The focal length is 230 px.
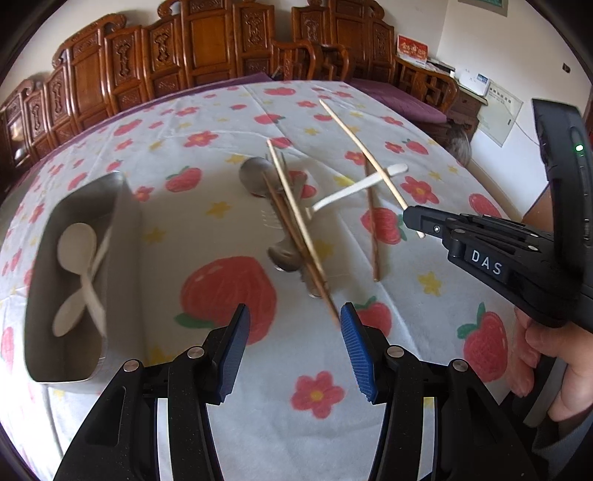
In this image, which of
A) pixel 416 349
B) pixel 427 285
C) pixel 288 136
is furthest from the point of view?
pixel 288 136

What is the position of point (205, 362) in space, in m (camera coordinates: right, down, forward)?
(-0.033, 0.041, 0.073)

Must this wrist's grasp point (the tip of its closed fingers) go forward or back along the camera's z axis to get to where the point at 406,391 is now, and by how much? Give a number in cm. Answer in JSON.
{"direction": "back", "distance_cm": 7.5}

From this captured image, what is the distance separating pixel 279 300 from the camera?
17.3cm

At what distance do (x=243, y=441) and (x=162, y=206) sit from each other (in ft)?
0.787

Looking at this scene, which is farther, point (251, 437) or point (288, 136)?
point (288, 136)

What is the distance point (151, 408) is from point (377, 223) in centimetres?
23.3

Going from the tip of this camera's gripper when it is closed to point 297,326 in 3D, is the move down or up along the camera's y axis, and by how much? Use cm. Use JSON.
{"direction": "down", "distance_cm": 2.0}

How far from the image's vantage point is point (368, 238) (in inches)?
8.36

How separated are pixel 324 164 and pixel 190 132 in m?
0.241

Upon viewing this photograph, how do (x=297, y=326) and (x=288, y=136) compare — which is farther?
(x=288, y=136)

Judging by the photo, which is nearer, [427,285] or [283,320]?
[283,320]

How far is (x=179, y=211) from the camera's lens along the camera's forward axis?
0.218m

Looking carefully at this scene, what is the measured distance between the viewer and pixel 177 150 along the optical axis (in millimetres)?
288

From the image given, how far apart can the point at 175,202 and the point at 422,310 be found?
27.2 cm

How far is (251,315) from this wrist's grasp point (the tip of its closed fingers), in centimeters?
4.9

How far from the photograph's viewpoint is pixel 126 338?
11.3 cm

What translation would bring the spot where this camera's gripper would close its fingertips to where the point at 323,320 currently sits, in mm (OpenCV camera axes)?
(21, 17, 35)

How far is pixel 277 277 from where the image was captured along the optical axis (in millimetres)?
183

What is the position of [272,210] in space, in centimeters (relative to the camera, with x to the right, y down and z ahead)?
(-2.4, -4.1, 22.4)

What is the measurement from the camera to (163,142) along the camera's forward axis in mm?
305

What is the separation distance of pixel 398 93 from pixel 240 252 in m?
1.251

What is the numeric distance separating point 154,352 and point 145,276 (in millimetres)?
70

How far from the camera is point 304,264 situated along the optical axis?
0.613ft

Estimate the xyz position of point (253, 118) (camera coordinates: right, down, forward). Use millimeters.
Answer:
(-76, -237, 351)

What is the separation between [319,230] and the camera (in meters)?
0.213

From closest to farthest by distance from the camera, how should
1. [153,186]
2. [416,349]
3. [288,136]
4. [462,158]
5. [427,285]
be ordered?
1. [416,349]
2. [427,285]
3. [153,186]
4. [288,136]
5. [462,158]
